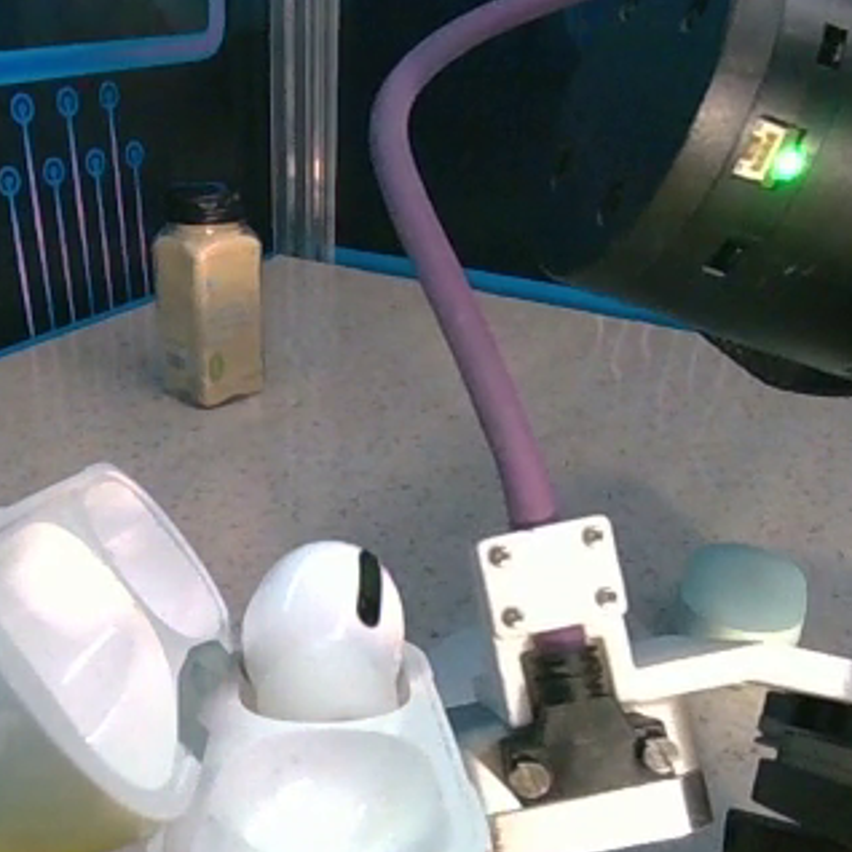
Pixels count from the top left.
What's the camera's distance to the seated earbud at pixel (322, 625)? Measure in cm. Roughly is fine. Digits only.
9
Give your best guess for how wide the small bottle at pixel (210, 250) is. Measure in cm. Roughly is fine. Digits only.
5
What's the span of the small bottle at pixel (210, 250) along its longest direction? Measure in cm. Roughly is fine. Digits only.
11
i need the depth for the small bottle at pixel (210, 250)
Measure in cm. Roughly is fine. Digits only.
50
